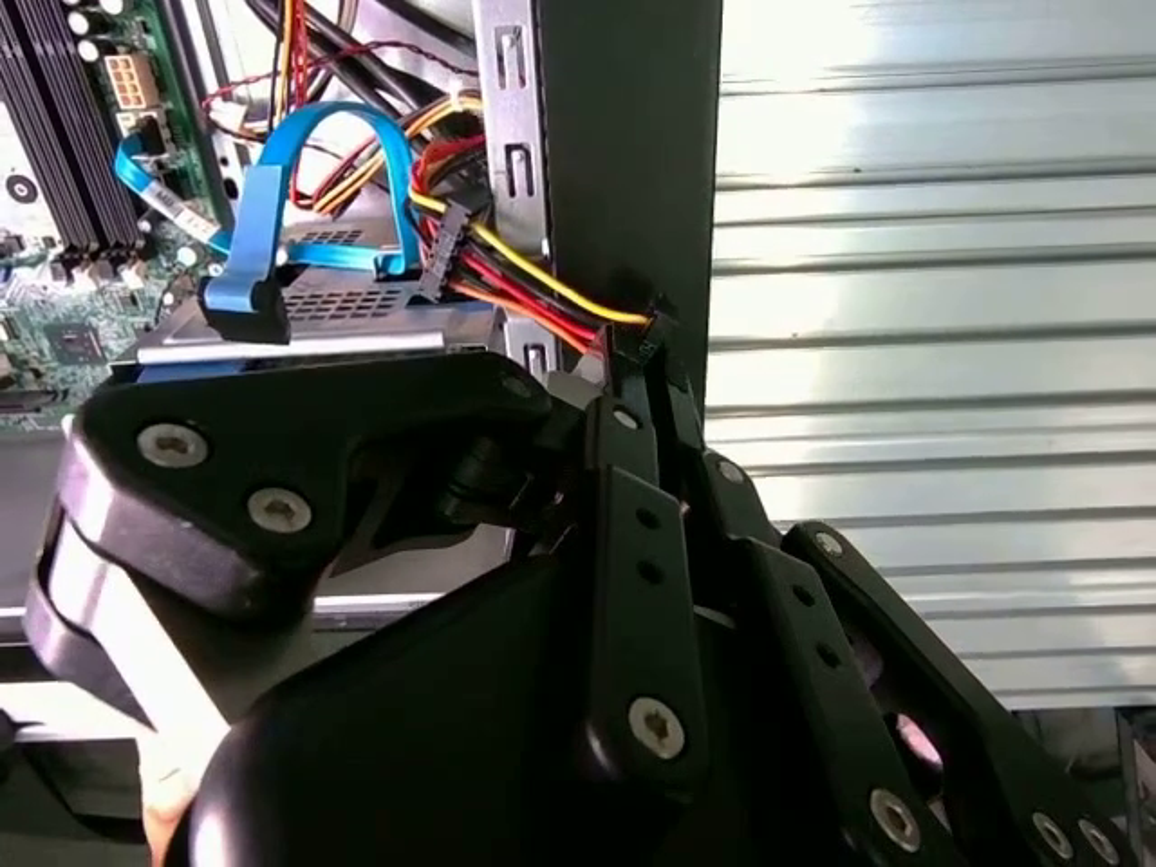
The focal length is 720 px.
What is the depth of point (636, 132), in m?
0.152
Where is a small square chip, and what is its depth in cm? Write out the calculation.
Position in the image: (74, 342)
Edges: (49, 343), (100, 343)
Size in the image = 100 - 49 = 51 px
Actual size ~ 2.5 cm
Depth = focal length * actual size / size in the image = 720 * 2.5 / 51 = 35.3 cm
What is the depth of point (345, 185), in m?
0.253
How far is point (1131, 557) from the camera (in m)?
0.436
